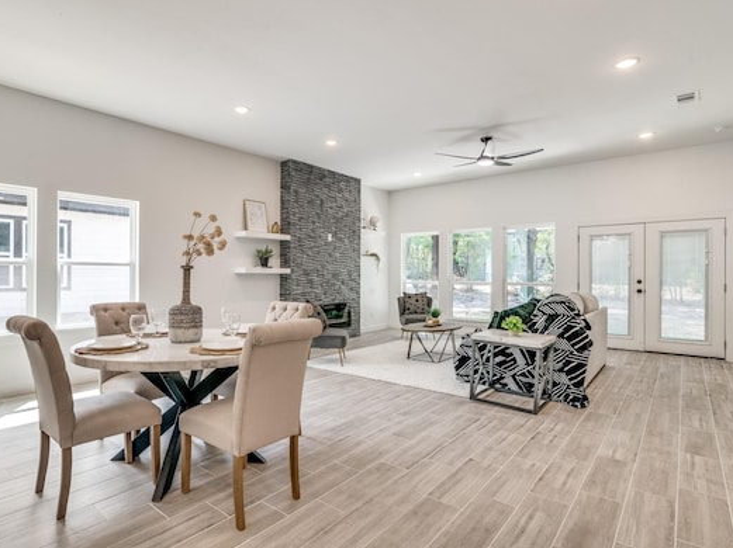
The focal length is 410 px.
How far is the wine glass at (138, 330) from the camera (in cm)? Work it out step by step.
Edge pixels: (139, 314), (139, 343)
Real size ≈ 17.4 cm
Apparent size = 343 - 314 = 29 px
Distance from the camera = focal length × real size / apparent size = 410 × 17.4 / 29 = 246.0 cm
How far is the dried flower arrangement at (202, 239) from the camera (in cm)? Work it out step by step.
Edge pixels: (192, 212), (192, 266)
Real size ≈ 36.3 cm
Apparent size = 266 - 212 = 54 px
Distance from the camera = focal length × real size / apparent size = 410 × 36.3 / 54 = 275.6 cm
